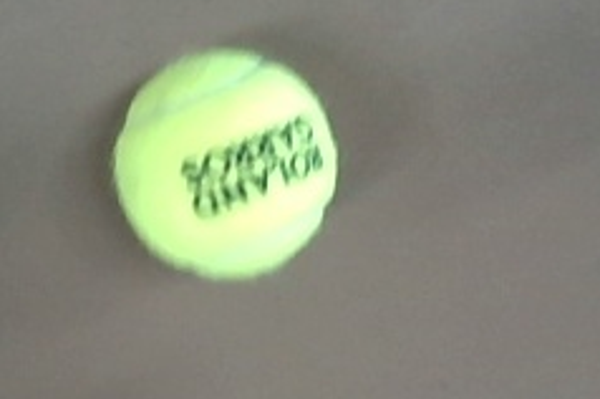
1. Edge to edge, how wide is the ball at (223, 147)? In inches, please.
2.6
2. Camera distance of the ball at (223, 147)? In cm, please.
28.1
